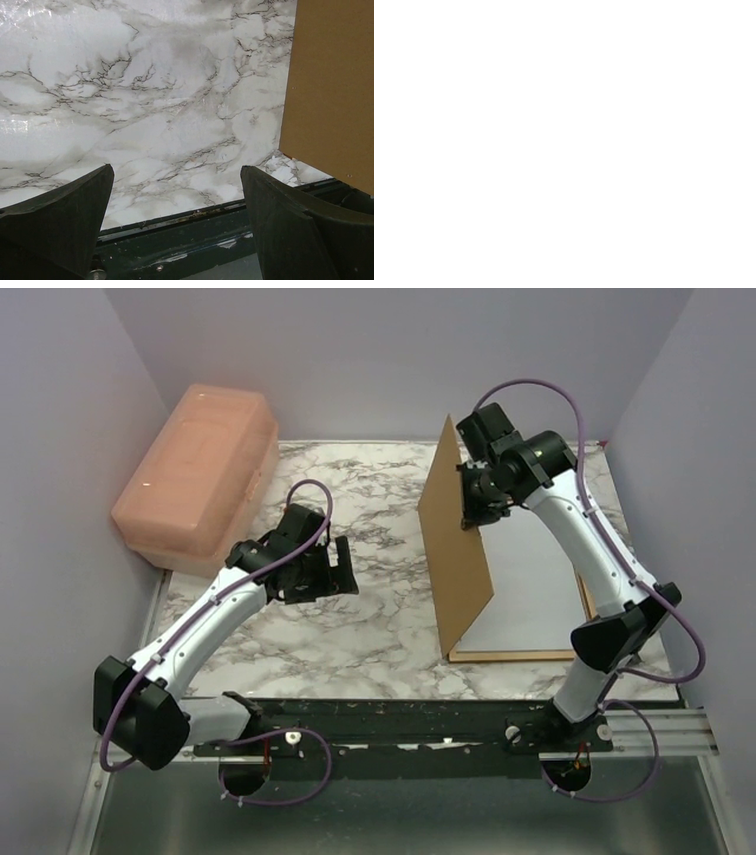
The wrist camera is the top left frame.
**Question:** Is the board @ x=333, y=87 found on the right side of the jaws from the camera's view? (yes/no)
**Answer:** yes

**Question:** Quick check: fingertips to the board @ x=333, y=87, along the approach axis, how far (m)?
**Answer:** 0.136 m

